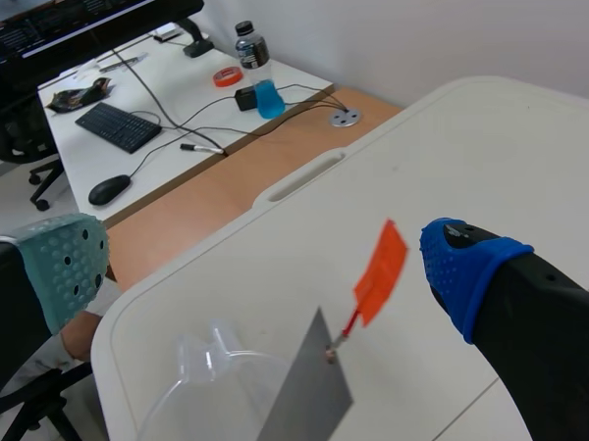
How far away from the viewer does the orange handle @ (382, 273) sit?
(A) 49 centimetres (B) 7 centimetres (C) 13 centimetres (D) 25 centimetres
C
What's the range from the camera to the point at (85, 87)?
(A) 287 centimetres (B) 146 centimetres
B
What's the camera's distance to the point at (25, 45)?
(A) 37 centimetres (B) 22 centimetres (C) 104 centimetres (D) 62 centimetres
C
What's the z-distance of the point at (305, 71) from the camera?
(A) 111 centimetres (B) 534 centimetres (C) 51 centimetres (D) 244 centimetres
A
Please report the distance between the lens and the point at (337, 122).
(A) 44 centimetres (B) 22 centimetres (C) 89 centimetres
C
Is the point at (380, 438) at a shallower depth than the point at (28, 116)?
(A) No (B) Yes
B
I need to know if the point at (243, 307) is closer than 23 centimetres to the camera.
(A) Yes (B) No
B
